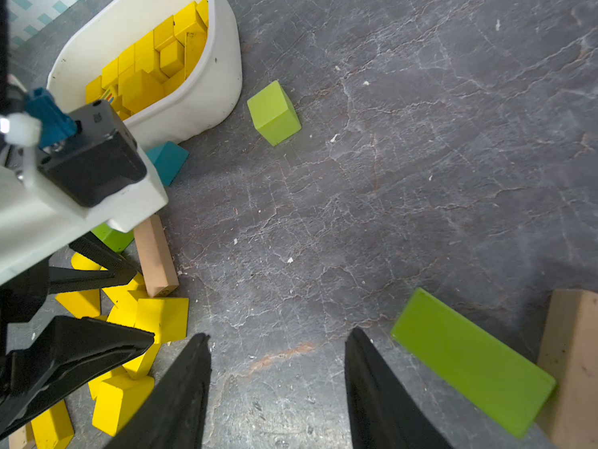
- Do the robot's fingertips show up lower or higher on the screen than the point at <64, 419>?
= Higher
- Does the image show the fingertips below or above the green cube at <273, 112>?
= Below
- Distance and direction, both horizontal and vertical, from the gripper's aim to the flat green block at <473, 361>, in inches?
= right by 3.6, then down by 1.2
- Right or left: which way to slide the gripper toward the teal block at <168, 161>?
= left
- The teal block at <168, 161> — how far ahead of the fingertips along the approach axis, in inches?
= 7.5
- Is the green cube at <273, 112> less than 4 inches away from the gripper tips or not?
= No
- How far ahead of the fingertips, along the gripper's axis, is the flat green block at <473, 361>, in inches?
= 0.7
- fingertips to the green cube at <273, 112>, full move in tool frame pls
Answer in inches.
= left by 0.1, then up by 2.0, then forward by 6.0
